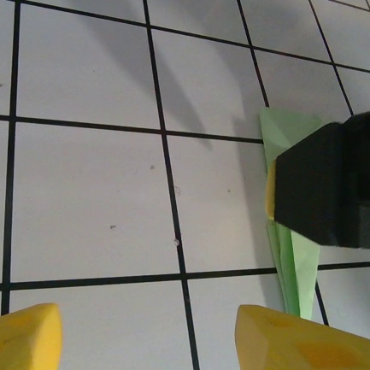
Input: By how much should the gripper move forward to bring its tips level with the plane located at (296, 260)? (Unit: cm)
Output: 12.2
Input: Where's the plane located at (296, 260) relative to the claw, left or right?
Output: right
